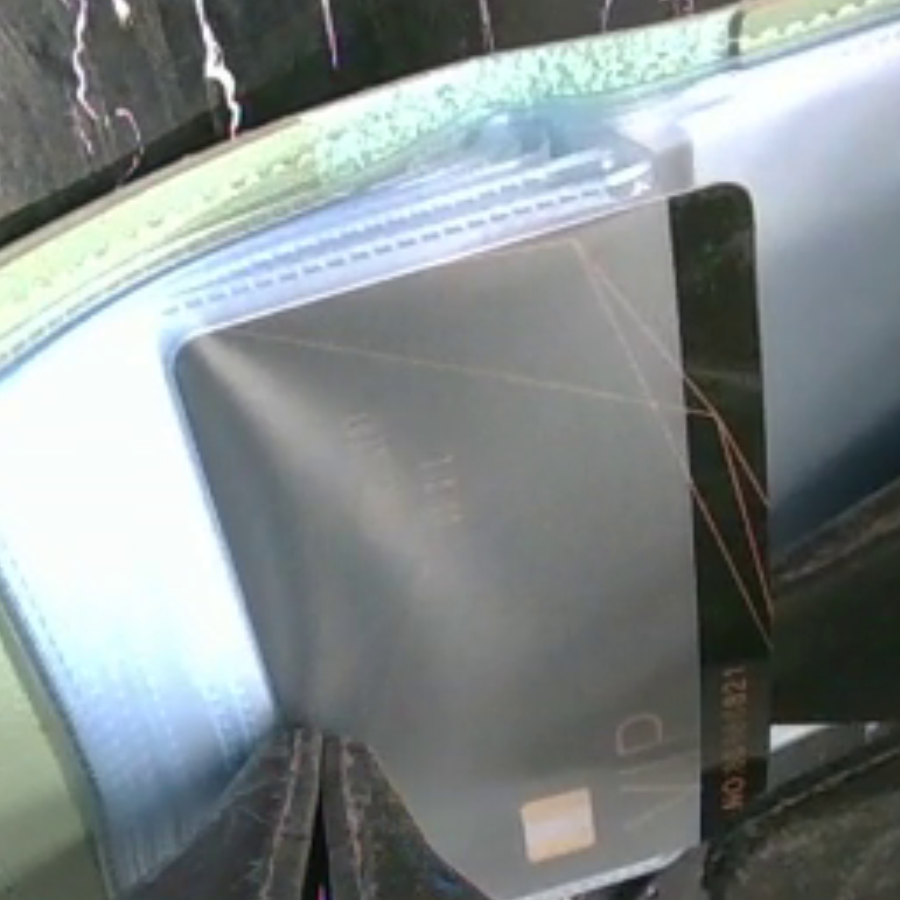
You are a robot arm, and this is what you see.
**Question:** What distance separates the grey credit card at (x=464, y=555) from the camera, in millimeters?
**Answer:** 140 millimeters

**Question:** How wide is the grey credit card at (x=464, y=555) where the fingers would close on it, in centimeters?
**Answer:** 4.7 centimeters

